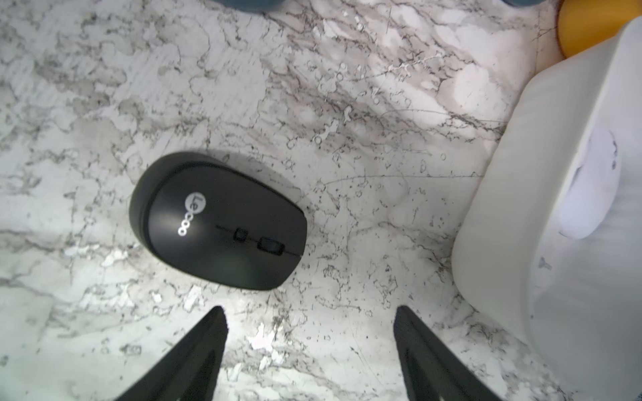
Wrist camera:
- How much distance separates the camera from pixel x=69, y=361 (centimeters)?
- 12.4 cm
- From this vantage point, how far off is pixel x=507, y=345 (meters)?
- 0.214 m
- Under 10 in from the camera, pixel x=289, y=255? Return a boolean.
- true
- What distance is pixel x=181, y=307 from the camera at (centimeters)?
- 13.9 cm
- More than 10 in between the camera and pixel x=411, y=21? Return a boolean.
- false
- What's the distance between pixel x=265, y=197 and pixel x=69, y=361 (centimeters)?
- 13.6 cm
